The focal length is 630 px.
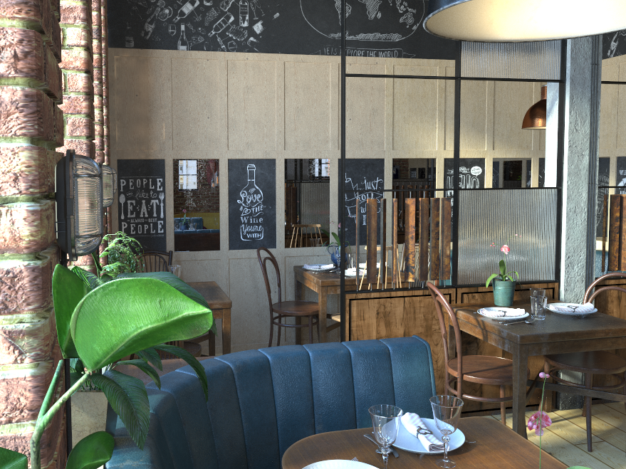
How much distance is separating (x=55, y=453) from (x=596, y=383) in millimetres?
4175

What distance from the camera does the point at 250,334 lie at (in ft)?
17.7

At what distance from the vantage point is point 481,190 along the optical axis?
393 centimetres

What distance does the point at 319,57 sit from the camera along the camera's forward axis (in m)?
5.32

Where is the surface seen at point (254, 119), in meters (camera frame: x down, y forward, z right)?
(-0.97, 5.22, -0.49)

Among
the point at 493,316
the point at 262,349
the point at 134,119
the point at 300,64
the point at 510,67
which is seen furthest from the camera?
the point at 300,64

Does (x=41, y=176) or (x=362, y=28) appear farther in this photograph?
(x=362, y=28)

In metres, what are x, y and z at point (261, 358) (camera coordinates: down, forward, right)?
(0.48, 2.45, -0.20)

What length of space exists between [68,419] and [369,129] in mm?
4872

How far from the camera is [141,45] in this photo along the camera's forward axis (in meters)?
4.90

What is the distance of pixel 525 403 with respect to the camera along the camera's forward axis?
134 inches

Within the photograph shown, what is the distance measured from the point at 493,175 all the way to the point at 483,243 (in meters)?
2.13

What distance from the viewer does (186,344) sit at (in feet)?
12.9

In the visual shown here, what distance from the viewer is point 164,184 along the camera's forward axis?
16.6 ft

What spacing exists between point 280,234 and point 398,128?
1.41 metres

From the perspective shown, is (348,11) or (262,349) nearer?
(262,349)

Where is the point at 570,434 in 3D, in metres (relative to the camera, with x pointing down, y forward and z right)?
(1.16, 3.81, 1.49)

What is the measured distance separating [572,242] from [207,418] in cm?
280

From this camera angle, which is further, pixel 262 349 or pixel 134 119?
pixel 134 119

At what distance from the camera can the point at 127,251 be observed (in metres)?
3.91

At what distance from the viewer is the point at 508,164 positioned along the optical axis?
5.96 m

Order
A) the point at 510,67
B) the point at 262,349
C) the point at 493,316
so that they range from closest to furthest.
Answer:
1. the point at 262,349
2. the point at 493,316
3. the point at 510,67

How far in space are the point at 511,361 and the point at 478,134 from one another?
274 centimetres
